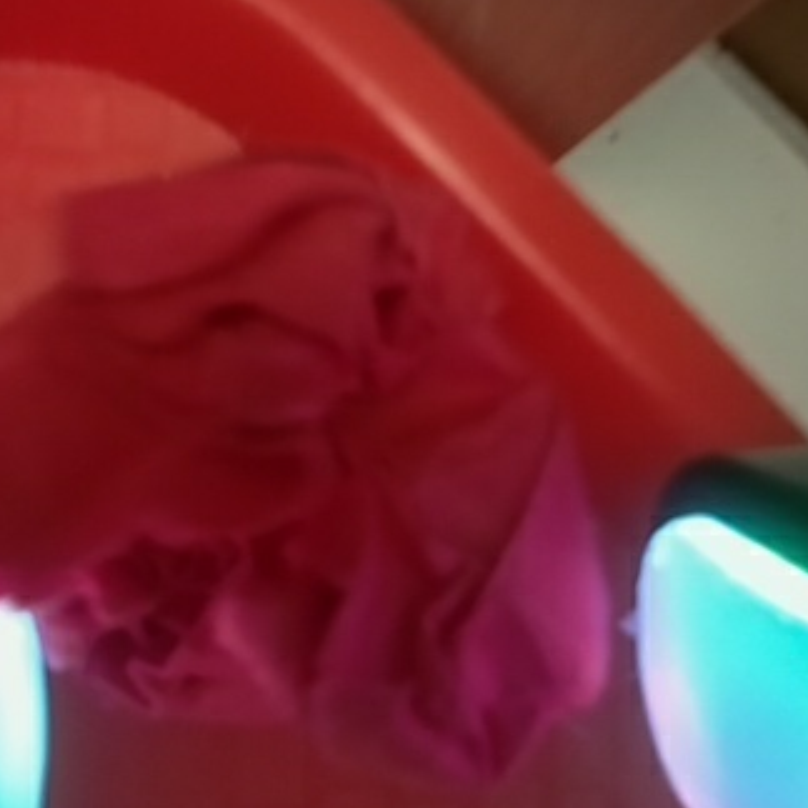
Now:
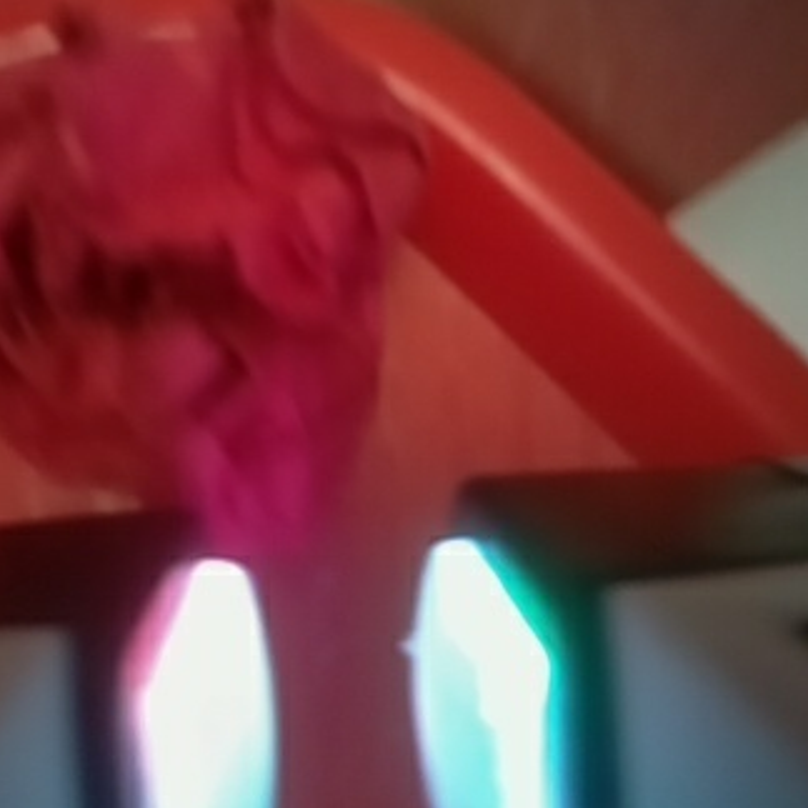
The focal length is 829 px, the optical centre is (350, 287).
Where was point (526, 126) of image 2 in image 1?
[399, 49]
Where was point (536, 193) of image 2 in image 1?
[406, 125]
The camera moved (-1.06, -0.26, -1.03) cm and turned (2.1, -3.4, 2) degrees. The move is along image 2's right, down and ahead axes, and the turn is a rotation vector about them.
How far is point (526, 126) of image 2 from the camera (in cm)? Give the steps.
In image 1: (399, 49)
Lens distortion: small
With the camera's turn undone = (399, 49) rotated by (-2.1, 3.4, -2) degrees = (440, 78)
Disparity in x = 440 - 526 = -86 px
Pixels from centre = 440 - 350 = 90 px
Depth = (focal length * move right - pixels from centre * move ahead) / disparity = (829 * (-1.06) - 90 * (-1.03)) / (-86) = (-878.74 - (-92.7)) / (-86) = -786.04 / (-86) = 9.1 cm
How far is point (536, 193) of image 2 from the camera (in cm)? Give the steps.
In image 1: (406, 125)
Lens distortion: small
With the camera's turn undone = (406, 125) rotated by (-2.1, 3.4, -2) degrees = (450, 153)
Disparity in x = 450 - 536 = -86 px
Pixels from centre = 450 - 350 = 100 px
Depth = (focal length * move right - pixels from centre * move ahead) / disparity = (829 * (-1.06) - 100 * (-1.03)) / (-86) = (-878.74 - (-103)) / (-86) = -775.74 / (-86) = 9.0 cm
